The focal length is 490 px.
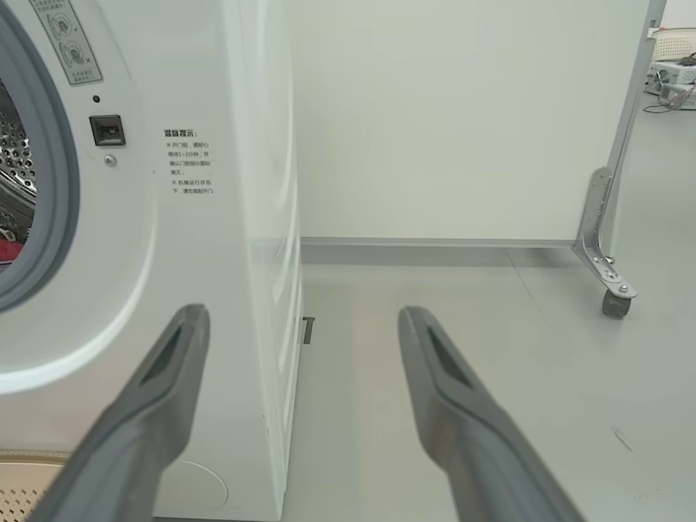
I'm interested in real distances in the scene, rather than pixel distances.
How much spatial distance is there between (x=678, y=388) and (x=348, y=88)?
2.394 feet

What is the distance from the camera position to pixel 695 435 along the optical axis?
69.2cm

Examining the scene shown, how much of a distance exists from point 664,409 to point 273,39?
2.371ft

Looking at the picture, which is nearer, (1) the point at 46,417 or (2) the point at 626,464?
(1) the point at 46,417

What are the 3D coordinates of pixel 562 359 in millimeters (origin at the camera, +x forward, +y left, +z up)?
(839, -351, -164)

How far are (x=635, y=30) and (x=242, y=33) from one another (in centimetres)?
82.4

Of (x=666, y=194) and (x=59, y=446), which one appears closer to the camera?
(x=59, y=446)

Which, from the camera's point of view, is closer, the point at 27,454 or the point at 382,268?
the point at 27,454

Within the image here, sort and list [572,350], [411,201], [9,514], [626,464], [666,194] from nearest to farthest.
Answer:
1. [9,514]
2. [626,464]
3. [572,350]
4. [411,201]
5. [666,194]

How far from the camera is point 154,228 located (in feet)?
1.120

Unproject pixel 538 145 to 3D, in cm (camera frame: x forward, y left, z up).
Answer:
(99.9, -35.2, 21.3)

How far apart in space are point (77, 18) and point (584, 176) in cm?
96.3

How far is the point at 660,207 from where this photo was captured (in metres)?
1.459

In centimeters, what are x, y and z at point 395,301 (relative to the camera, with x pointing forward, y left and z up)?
(99.5, -9.2, -8.4)

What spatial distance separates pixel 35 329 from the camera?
1.303 ft

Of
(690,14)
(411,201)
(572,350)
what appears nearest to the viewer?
(572,350)

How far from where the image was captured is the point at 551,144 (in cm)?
99.8

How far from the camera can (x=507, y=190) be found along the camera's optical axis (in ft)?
3.410

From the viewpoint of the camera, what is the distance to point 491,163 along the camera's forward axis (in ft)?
3.323

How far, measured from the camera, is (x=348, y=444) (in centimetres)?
65.4

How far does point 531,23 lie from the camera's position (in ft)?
2.943

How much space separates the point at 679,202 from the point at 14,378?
164.8 centimetres

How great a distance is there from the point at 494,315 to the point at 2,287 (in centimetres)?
81.3
